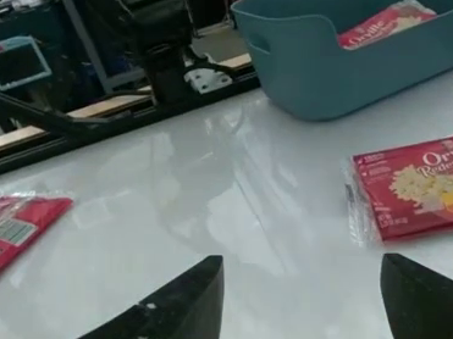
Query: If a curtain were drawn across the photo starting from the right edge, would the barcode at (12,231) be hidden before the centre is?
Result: no
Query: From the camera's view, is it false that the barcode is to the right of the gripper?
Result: yes
